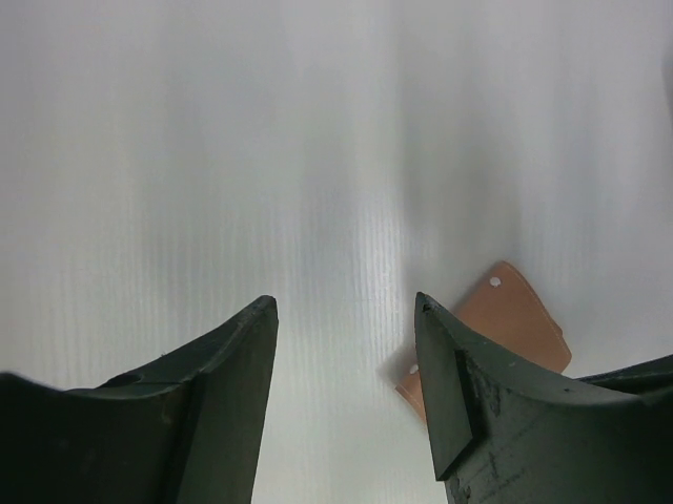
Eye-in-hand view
range to the card holder at [510, 315]	25.4 centimetres.
range to pixel [651, 40]	28.0 centimetres.
range to pixel [395, 51]	23.4 centimetres.
range to pixel [376, 340]	24.3 centimetres.
